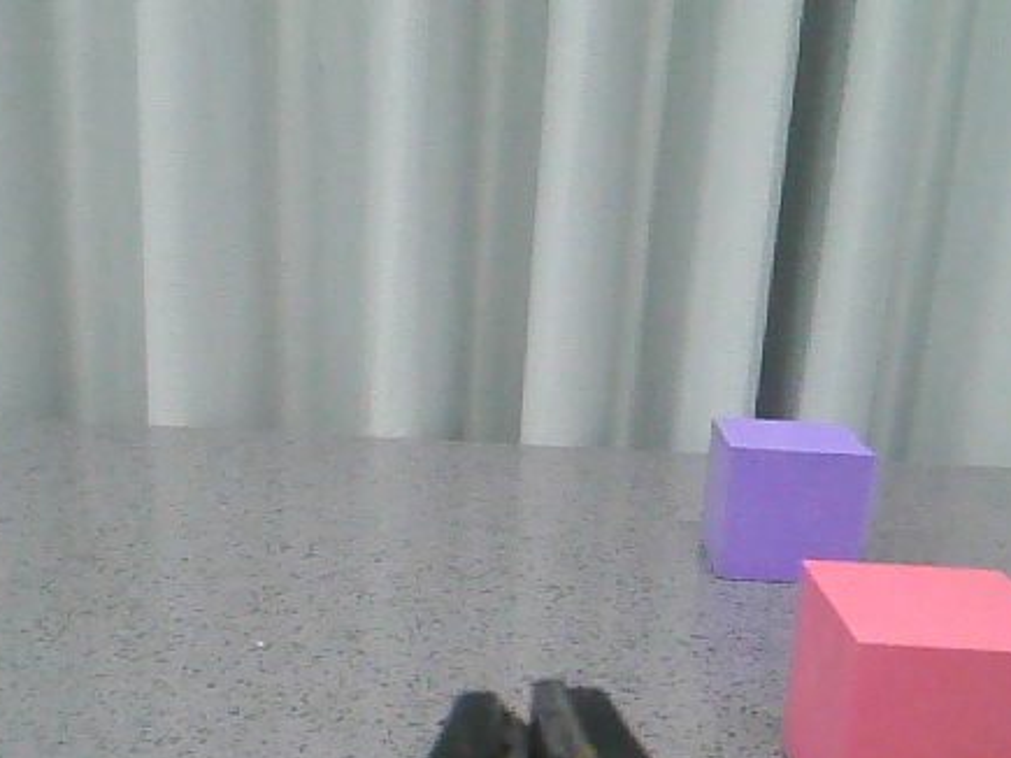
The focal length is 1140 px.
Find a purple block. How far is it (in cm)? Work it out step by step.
Position in the image: (789, 489)
Opposite edges: (783, 579), (793, 421)
Apparent span = √((793 − 783)² + (579 − 421)²) = 158 px
Physical span ≈ 7.2 cm
Distance from the camera = focal length × physical span / apparent span = 1140 × 7.2 / 158 = 51.9 cm
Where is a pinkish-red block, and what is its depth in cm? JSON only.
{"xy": [933, 726], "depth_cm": 29.2}
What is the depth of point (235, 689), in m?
0.37
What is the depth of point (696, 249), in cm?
70.1
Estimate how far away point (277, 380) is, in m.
0.74
